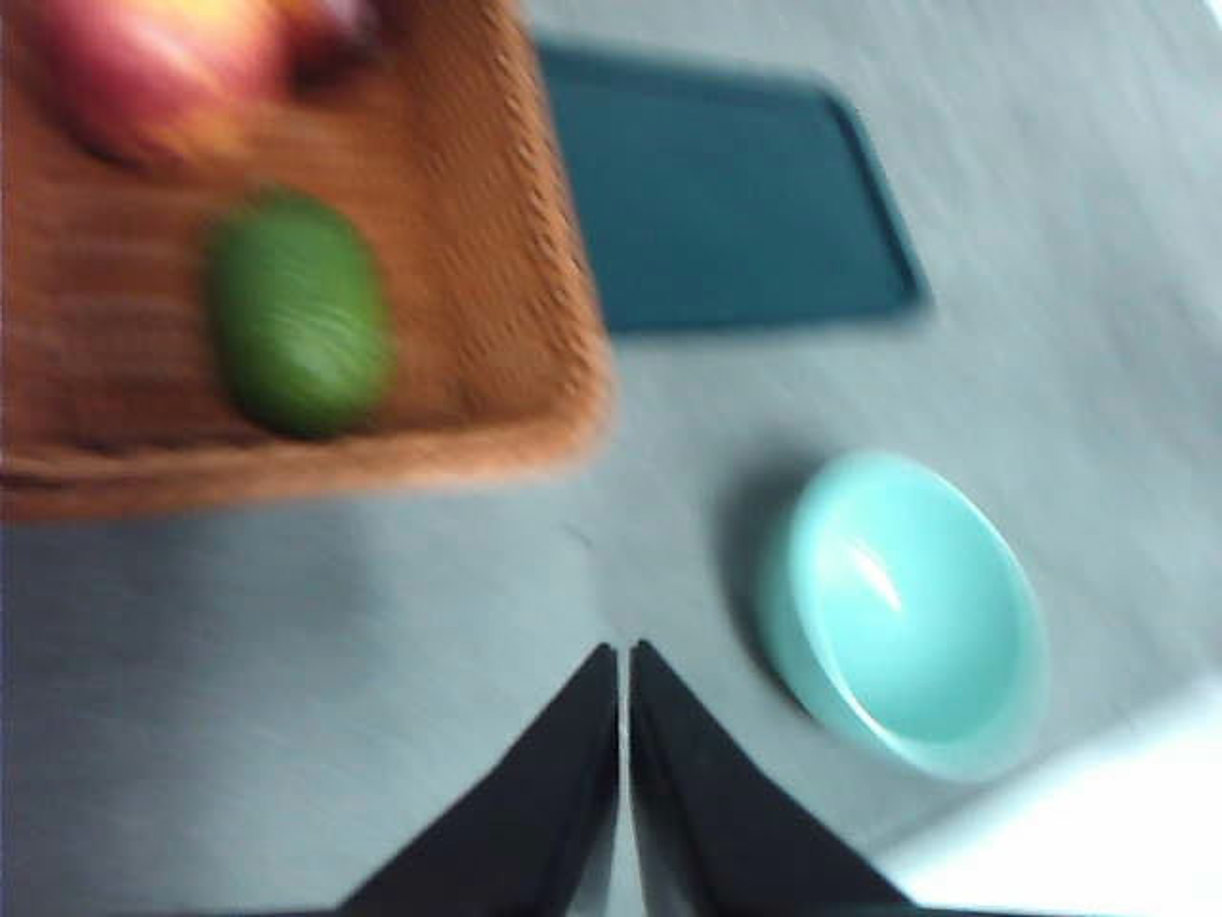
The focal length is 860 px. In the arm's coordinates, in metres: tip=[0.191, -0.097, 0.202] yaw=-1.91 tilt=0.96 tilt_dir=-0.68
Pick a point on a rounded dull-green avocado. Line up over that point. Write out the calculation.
Rounded dull-green avocado: pixel (296, 316)
Going straight down, the gripper lands at: (369, 829)
Offset right in the picture ≈ -0.054 m
Offset up in the picture ≈ 0.128 m
Picture right, in the arm's axes = (cos(yaw), sin(yaw)) = (cos(-1.91), sin(-1.91)) = (-0.333, -0.943)
Picture up, in the arm's axes = (-sin(yaw), cos(yaw)) = (0.943, -0.333)
Move = offset right × picture right + offset up × picture up = -0.054 × (-0.333, -0.943) + 0.128 × (0.943, -0.333) = (0.139, 0.008) m
New position = tip + move = (0.191, -0.097) + (0.139, 0.008) = (0.330, -0.089) m
Length of the move = √(0.139² + 0.008²) = 0.139 m
Lined up already (within 0.02 m)? 0.139 ≥ 0.02, so no
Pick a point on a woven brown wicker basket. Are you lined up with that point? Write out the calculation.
Woven brown wicker basket: pixel (545, 268)
Going straight down, the gripper lands at: (369, 829)
Offset right in the picture ≈ 0.021 m
Offset up in the picture ≈ 0.175 m
Picture right, in the arm's axes = (cos(yaw), sin(yaw)) = (cos(-1.91), sin(-1.91)) = (-0.333, -0.943)
Picture up, in the arm's axes = (-sin(yaw), cos(yaw)) = (0.943, -0.333)
Move = offset right × picture right + offset up × picture up = 0.021 × (-0.333, -0.943) + 0.175 × (0.943, -0.333) = (0.158, -0.078) m
New position = tip + move = (0.191, -0.097) + (0.158, -0.078) = (0.349, -0.175) m
Length of the move = √(0.158² + (-0.078)²) = 0.176 m
Lined up (within 0.02 m)? 0.176 ≥ 0.02, so no
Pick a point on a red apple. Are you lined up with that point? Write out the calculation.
Red apple: pixel (144, 86)
Going straight down, the gripper lands at: (369, 829)
Offset right in the picture ≈ -0.108 m
Offset up in the picture ≈ 0.187 m
Picture right, in the arm's axes = (cos(yaw), sin(yaw)) = (cos(-1.91), sin(-1.91)) = (-0.333, -0.943)
Picture up, in the arm's axes = (-sin(yaw), cos(yaw)) = (0.943, -0.333)
Move = offset right × picture right + offset up × picture up = -0.108 × (-0.333, -0.943) + 0.187 × (0.943, -0.333) = (0.212, 0.040) m
New position = tip + move = (0.191, -0.097) + (0.212, 0.040) = (0.403, -0.057) m
Length of the move = √(0.212² + 0.040²) = 0.216 m
Lined up (within 0.02 m)? 0.216 ≥ 0.02, so no
